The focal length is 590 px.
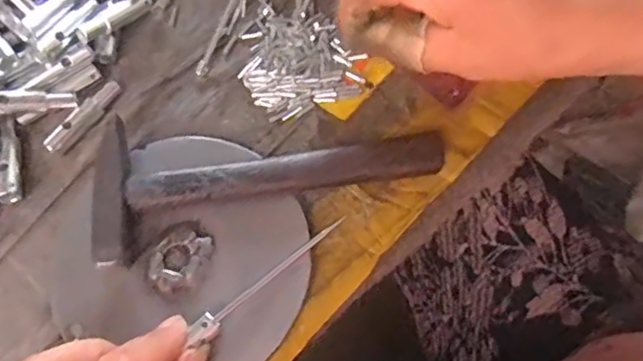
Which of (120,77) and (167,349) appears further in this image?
(120,77)

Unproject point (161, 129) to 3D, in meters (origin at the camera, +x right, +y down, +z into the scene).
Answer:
(-0.087, -0.028, 0.320)

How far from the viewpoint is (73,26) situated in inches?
12.95

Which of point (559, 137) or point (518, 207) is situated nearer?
point (518, 207)

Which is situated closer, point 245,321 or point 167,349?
point 167,349

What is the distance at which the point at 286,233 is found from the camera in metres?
0.295

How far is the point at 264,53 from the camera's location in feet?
1.101

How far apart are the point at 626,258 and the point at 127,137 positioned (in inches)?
14.68

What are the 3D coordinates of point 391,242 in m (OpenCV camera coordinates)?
(0.036, 0.031, 0.300)

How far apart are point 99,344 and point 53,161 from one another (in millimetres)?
117

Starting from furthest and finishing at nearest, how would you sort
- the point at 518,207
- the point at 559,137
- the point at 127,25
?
1. the point at 559,137
2. the point at 518,207
3. the point at 127,25

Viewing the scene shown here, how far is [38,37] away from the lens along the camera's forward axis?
0.319m

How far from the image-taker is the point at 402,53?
0.975ft

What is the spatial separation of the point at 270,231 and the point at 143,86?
11.4 cm

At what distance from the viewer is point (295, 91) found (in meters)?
0.327

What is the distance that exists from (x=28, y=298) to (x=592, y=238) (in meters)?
0.387

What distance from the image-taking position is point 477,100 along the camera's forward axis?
1.057 ft

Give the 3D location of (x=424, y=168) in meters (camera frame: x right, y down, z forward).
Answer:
(0.051, -0.006, 0.291)

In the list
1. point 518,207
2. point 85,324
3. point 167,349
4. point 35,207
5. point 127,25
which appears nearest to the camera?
point 167,349

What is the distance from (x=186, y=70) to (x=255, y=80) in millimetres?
41

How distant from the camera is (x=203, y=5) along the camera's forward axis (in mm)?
358

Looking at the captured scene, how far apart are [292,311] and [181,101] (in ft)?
0.432

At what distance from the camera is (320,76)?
1.077 feet
